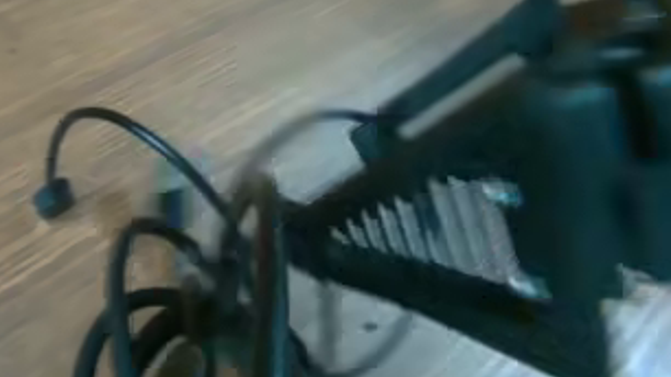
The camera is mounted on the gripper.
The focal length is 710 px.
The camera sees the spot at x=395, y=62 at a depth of 37 centimetres.
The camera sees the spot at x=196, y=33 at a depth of 32 centimetres.
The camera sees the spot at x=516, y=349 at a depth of 16 centimetres.
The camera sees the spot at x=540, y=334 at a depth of 16 centimetres.
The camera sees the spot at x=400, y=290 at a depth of 17 centimetres.
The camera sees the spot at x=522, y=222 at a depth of 15 centimetres.
